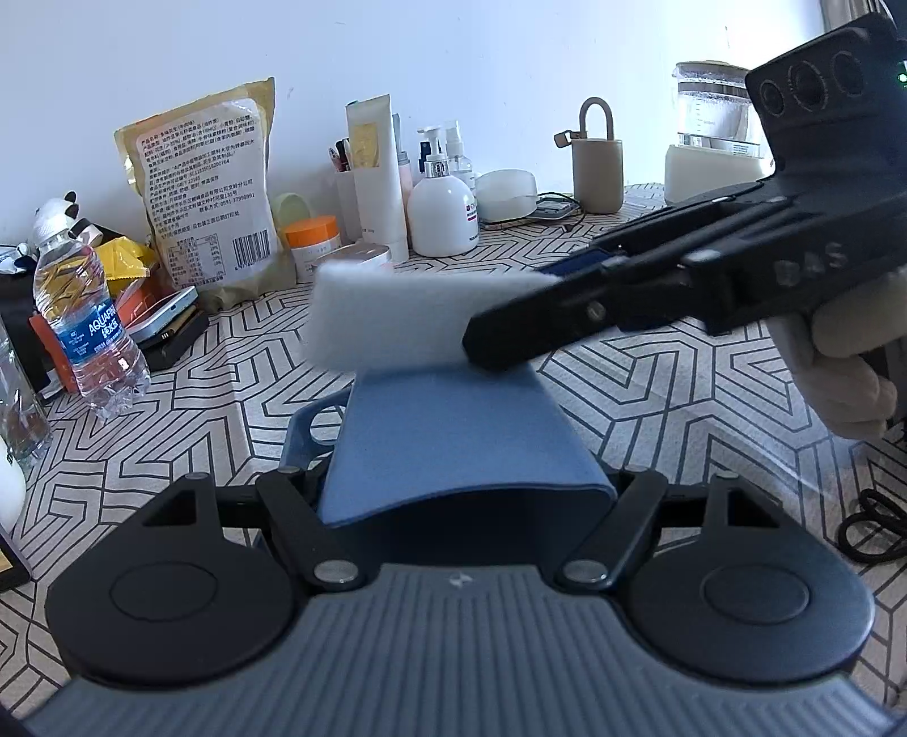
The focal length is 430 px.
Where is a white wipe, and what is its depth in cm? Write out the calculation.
Position in the image: (369, 318)
Endpoints: (428, 366), (432, 272)
Span in pixels = √((432 - 428)² + (366 - 272)²) = 94 px
Physical span ≈ 2.9 cm
Depth = focal length · physical span / span in pixels = 430 · 2.9 / 94 = 13.3 cm
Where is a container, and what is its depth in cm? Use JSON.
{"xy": [313, 236], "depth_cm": 40.1}
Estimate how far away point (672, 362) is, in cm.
23.5
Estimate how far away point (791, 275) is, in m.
0.073
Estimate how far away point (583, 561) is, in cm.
6.3
